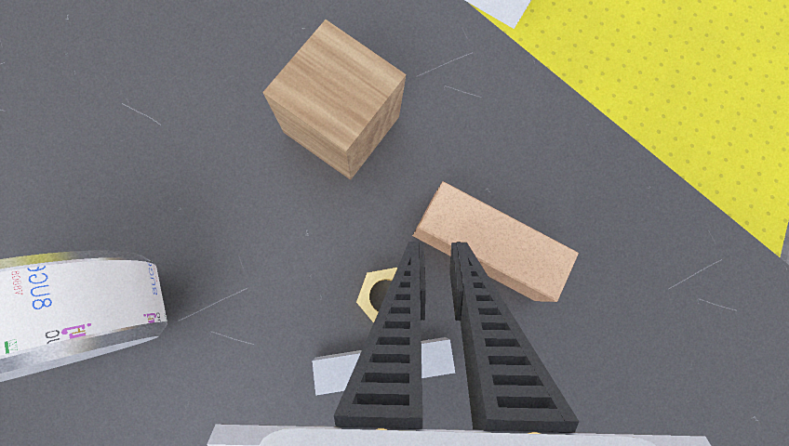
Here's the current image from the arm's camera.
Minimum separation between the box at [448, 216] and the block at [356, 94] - 4.1 centimetres
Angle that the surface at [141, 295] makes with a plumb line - 7°
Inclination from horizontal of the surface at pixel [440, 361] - 0°
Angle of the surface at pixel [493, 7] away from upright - 47°
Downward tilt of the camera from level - 79°
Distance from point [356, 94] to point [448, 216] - 7.0 centimetres
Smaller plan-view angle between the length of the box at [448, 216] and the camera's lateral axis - 28°
